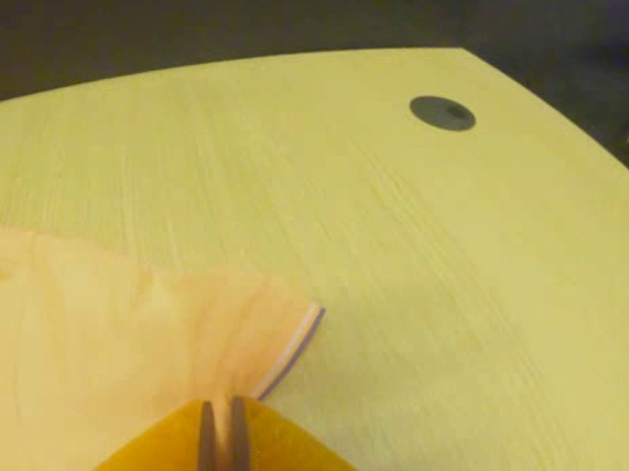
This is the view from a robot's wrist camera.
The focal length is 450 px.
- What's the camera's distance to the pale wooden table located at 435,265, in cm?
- 20.3 centimetres.
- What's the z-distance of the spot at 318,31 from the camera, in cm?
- 36.6 centimetres.
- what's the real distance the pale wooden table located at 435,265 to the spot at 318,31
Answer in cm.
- 28.5 centimetres.
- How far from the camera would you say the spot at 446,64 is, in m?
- 0.390 metres.
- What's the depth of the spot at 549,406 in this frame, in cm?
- 15.2 centimetres.
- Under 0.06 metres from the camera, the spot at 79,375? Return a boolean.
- False
